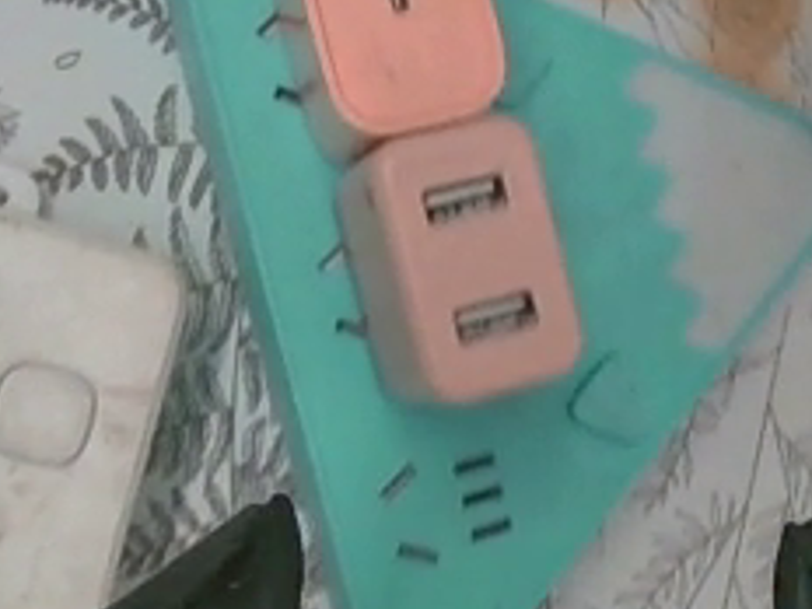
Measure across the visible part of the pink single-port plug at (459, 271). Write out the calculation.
Physical size ≈ 4.0 cm
Endpoints: (424, 131), (490, 396)
Apparent size = √((490 - 424)² + (396 - 131)²) = 273 px
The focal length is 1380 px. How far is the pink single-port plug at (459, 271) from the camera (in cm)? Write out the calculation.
Depth = focal length · physical size / apparent size = 1380 · 4.0 / 273 = 20.2 cm
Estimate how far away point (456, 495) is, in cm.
25.1
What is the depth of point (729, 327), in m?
0.27
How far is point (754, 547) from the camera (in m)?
0.32
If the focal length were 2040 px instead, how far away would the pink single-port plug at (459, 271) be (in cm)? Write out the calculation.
Depth = focal length · physical size / apparent size = 2040 · 4.0 / 273 = 29.9 cm
